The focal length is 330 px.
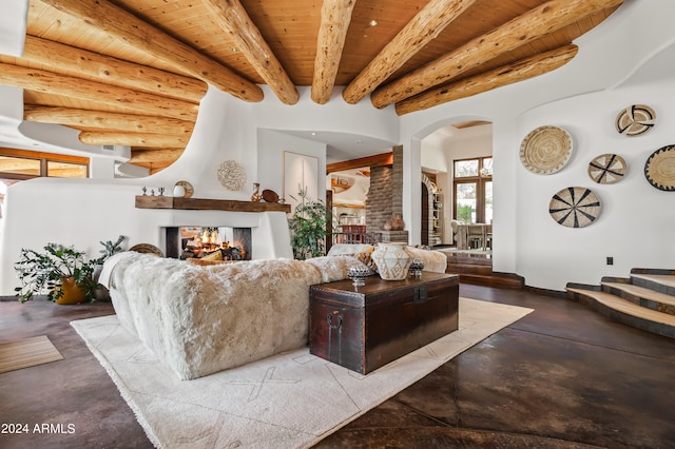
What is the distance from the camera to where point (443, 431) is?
5.11ft

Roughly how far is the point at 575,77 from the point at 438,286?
4101 millimetres

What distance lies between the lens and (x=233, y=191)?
19.4ft

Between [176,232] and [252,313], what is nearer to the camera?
[252,313]

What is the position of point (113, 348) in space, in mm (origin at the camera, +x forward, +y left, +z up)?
(2615, 1757, -971)

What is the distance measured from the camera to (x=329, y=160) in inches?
362

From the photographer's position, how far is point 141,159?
9.38m

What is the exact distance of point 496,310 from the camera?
12.7ft

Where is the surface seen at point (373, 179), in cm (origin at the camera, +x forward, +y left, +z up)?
(877, -96, 118)

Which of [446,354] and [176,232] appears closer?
[446,354]

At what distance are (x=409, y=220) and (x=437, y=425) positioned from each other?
579 cm

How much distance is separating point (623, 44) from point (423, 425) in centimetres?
518

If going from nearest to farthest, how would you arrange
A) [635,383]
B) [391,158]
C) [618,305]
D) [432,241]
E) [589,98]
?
[635,383], [618,305], [589,98], [391,158], [432,241]

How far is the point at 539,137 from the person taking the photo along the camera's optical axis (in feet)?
16.7

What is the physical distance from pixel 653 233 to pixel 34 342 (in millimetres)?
6725

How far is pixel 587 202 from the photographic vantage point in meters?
4.66

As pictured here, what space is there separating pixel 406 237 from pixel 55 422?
6.30 m

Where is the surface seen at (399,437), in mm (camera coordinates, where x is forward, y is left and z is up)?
(1505, -278, -963)

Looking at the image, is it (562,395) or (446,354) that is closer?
(562,395)

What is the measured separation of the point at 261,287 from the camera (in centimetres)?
230

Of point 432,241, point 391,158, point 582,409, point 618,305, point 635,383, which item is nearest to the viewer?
point 582,409

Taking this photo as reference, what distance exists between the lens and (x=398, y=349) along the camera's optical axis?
2393mm

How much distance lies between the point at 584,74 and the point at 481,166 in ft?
18.8
